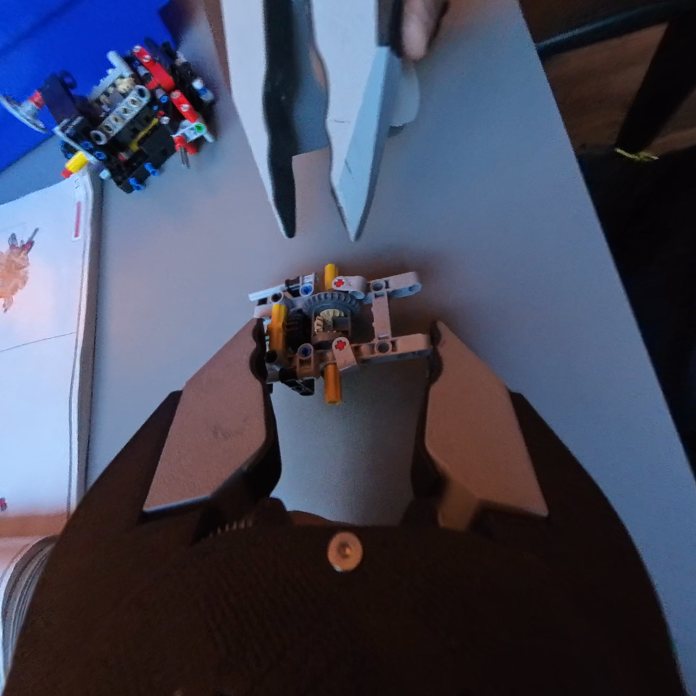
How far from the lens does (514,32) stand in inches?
6.88

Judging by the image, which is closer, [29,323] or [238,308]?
[238,308]

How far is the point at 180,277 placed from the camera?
195 millimetres

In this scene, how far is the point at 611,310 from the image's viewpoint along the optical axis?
136 mm

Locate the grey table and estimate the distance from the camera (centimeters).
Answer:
(169, 301), 19.3 centimeters

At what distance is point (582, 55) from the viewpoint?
893mm

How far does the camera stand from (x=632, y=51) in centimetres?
86.8

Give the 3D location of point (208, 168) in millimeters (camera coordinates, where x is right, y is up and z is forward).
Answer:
(-99, 128, 208)

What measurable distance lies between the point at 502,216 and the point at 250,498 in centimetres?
17.3

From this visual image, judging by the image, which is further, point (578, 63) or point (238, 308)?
point (578, 63)

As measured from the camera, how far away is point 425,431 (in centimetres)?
7.6

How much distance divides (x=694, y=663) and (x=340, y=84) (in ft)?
0.814

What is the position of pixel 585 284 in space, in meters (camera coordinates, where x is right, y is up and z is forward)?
(0.115, 0.030, 0.140)

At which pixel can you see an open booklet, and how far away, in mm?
[37,301], 212 mm

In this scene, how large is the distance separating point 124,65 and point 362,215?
0.706 feet

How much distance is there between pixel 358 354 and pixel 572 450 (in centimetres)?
10.3

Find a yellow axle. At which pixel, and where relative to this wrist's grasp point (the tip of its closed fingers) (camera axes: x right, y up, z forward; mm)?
[330,277], offset (-8, 20, -10)

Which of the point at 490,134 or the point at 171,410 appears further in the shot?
the point at 490,134

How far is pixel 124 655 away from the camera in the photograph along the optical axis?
0.129 ft

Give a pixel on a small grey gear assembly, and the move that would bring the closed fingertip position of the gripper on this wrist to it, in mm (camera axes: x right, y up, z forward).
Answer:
(331,324), offset (-7, -4, -18)

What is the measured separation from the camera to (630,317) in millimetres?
134
